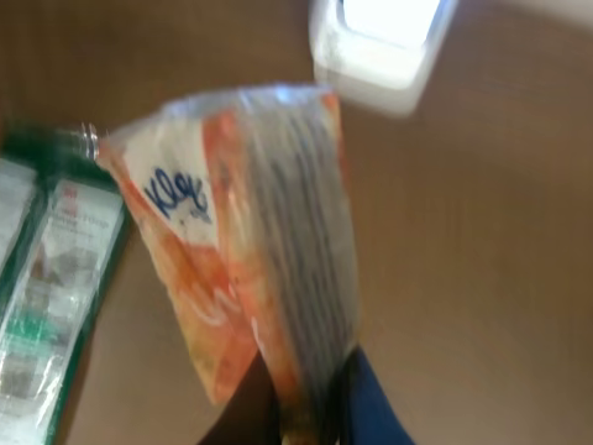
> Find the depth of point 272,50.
0.362 m or so.
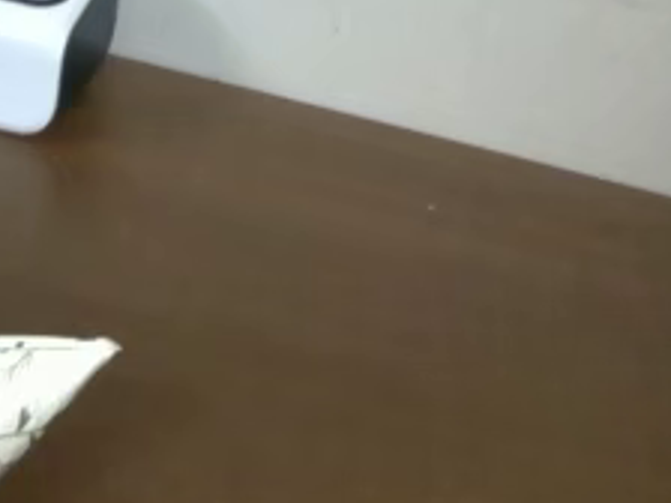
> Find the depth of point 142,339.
0.399 m or so.
